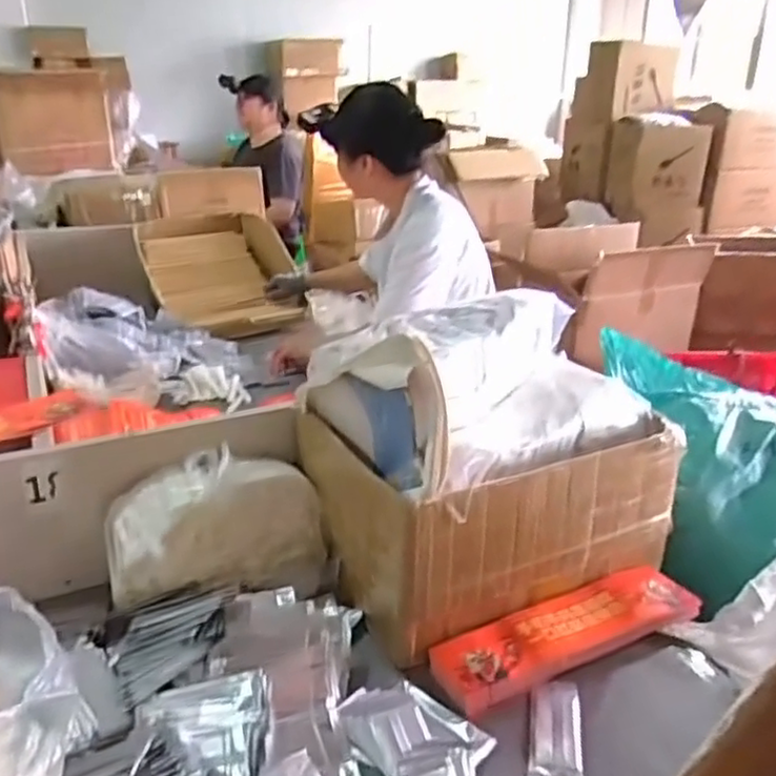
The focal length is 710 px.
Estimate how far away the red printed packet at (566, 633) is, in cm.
82.3
